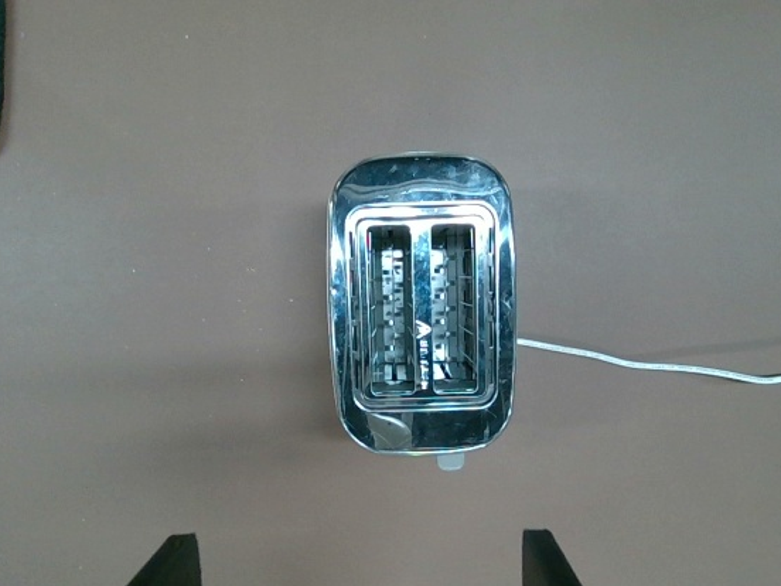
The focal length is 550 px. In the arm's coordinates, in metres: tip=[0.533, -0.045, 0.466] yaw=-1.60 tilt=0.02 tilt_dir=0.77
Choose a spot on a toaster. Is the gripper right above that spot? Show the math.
Toaster: at (423, 323)
Going straight down, the gripper lands at: (386, 375)
Gap right in the picture ≈ 0.032 m
Gap up in the picture ≈ 0.044 m
Picture right, in the arm's axes = (cos(yaw), sin(yaw)) = (cos(-1.60), sin(-1.60)) = (-0.029, -1.000)
Picture up, in the arm's axes = (-sin(yaw), cos(yaw)) = (1.000, -0.029)
Move = gap right × picture right + gap up × picture up = 0.032 × (-0.029, -1.000) + 0.044 × (1.000, -0.029) = (0.043, -0.033) m
New position = tip + move = (0.533, -0.045) + (0.043, -0.033) = (0.576, -0.078) m
Length of the move = √(0.043² + (-0.033)²) = 0.054 m
Lined up (within 0.02 m)? 0.054 ≥ 0.02, so no
